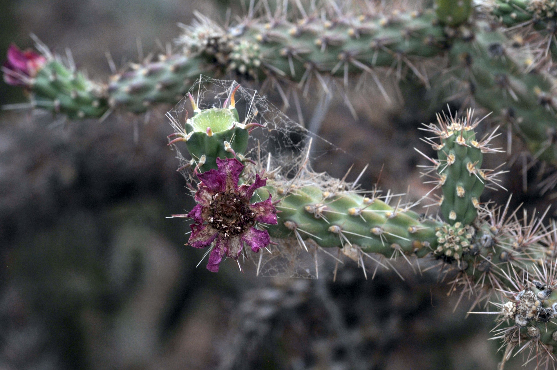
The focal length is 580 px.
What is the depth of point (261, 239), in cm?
20.9
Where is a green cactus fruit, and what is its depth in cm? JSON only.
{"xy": [214, 133], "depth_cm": 21.3}
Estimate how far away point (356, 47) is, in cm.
34.0
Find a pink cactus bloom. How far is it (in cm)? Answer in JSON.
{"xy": [229, 214], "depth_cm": 20.8}
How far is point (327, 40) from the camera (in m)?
0.339
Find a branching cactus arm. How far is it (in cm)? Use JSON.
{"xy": [403, 226], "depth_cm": 25.6}
